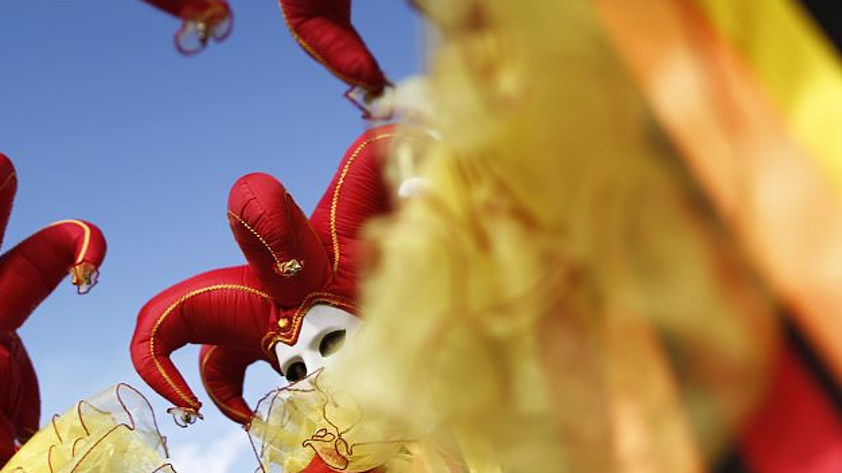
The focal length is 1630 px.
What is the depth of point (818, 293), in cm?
116.9
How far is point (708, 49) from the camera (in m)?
1.212
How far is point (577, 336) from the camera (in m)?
1.270
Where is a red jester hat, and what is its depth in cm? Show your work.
Position in the image: (266, 285)
Opposite edges: (162, 395), (393, 126)
Apparent span = √((393 - 162)² + (395 - 126)²) = 355 px
Real span ≈ 52.1 cm
Depth = focal length × real span / apparent span = 1630 × 52.1 / 355 = 239.2 cm
